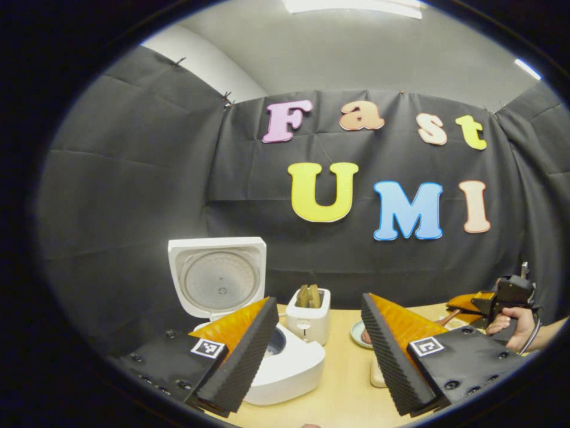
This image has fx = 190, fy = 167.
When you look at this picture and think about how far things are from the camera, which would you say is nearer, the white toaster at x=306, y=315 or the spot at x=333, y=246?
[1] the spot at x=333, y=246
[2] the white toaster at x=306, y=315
2

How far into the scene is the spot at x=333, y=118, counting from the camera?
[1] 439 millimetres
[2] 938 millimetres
2

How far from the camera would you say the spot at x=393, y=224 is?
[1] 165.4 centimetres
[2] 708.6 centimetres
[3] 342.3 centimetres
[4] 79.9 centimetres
4

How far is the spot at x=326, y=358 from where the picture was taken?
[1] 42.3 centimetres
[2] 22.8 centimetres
1

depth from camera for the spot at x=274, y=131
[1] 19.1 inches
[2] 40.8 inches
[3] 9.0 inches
2

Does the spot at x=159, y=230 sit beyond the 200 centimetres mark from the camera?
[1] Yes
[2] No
2

